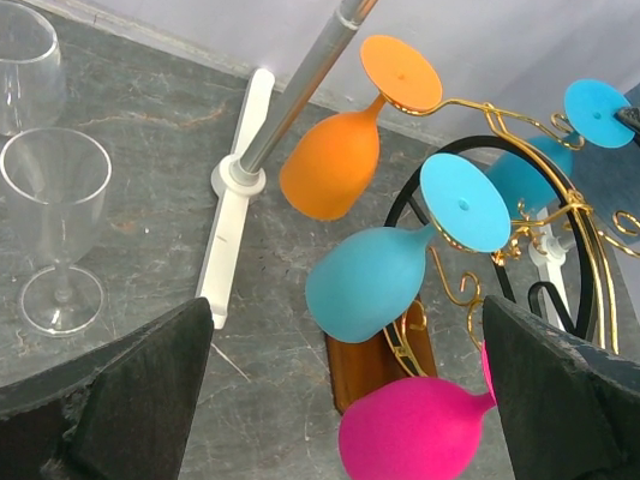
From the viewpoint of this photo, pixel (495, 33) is 593 millimetres away.
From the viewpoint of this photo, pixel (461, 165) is 320 millimetres away.
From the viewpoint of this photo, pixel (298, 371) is 493 millimetres away.
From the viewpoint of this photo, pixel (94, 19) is 596 millimetres away.
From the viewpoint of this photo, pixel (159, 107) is 577 millimetres away.
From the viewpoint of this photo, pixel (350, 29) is 373 millimetres away.
